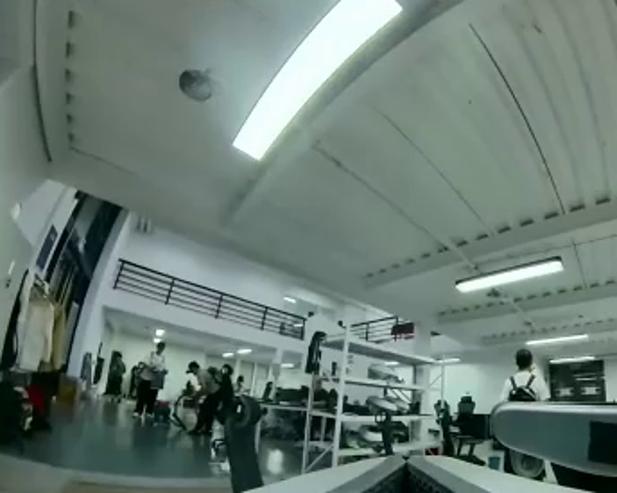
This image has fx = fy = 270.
For this image, determine the depth of the point at <348, 137>. Answer: 1.89 meters.
Does the camera see the point at <451, 318> at a greater distance than the point at <524, 104>? (yes/no) Answer: Yes.
Tell me the distance from the viewpoint to the point at <183, 228>. Answer: 2.87 meters.
From the camera, how far is the point at <470, 171>? Answer: 1.80 meters.
